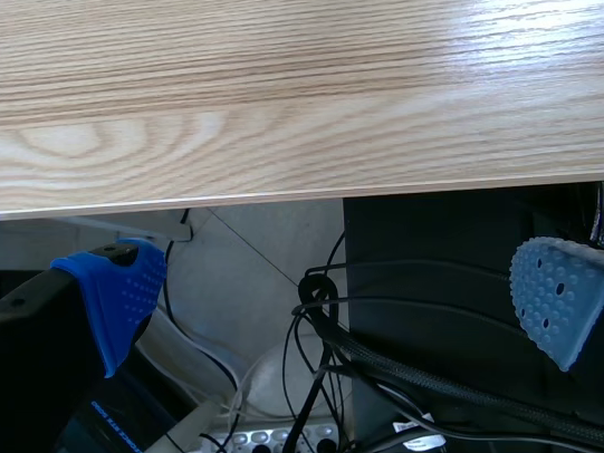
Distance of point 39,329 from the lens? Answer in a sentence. It's about 7.1 centimeters away.
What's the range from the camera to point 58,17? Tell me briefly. About 18.4 centimeters.
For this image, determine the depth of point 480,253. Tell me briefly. Estimated at 37.7 centimeters.
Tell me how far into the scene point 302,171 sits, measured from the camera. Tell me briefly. Close to 16.5 centimeters.
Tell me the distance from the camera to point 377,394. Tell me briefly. Roughly 35.7 centimeters from the viewpoint.
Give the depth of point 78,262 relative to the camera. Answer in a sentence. I'd estimate 8.5 centimeters.
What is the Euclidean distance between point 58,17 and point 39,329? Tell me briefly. Best guess: 16.5 centimeters.
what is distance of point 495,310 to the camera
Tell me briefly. Roughly 37.1 centimeters.
